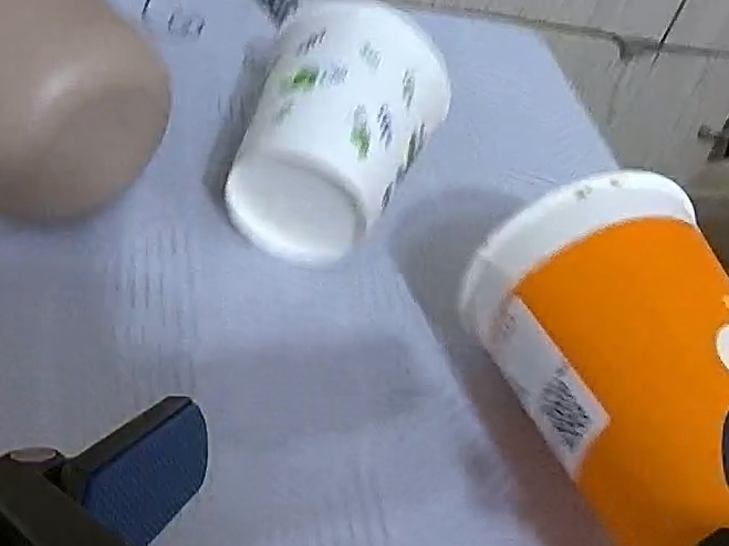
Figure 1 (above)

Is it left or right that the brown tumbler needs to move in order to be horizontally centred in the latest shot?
Right
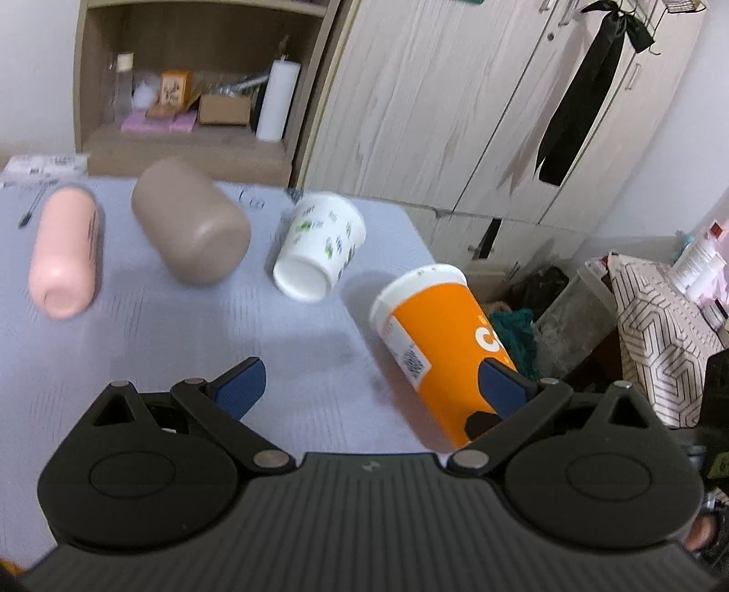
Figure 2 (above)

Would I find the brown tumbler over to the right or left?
Left
